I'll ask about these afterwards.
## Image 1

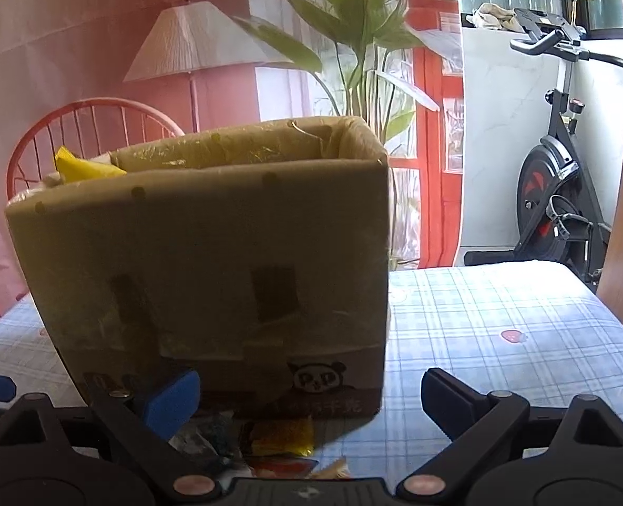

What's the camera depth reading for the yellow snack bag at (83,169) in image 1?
29.8 centimetres
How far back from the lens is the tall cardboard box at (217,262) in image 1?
24.8 centimetres
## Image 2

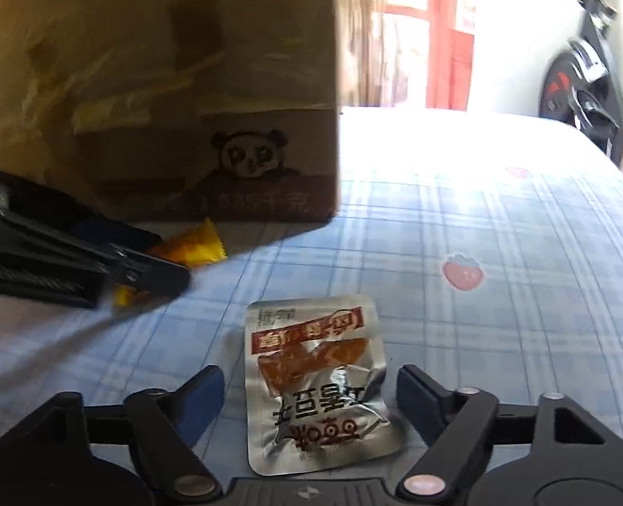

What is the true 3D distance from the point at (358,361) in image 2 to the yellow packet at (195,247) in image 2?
13.1 centimetres
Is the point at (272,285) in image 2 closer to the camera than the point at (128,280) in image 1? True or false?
true
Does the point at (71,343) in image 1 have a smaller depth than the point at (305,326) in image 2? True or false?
false
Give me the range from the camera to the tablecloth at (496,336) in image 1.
38.2 centimetres
